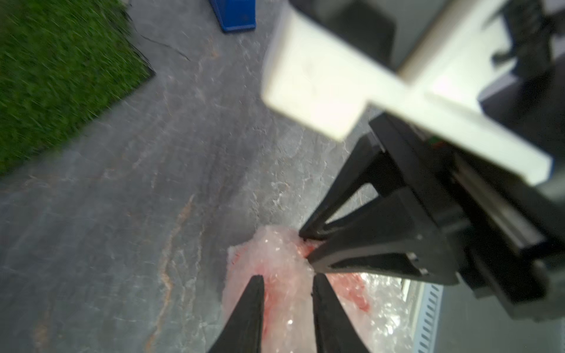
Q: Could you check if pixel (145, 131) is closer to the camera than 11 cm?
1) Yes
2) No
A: 2) No
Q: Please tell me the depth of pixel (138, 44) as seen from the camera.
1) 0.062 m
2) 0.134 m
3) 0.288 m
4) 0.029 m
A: 3) 0.288 m
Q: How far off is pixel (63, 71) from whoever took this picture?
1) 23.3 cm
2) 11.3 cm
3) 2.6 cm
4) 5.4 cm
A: 1) 23.3 cm
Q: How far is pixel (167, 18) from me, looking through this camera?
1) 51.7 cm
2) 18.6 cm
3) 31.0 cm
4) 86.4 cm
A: 3) 31.0 cm
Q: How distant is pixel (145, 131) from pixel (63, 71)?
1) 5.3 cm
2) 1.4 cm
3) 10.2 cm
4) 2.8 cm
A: 3) 10.2 cm
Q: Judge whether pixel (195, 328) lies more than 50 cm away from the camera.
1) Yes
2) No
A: 2) No
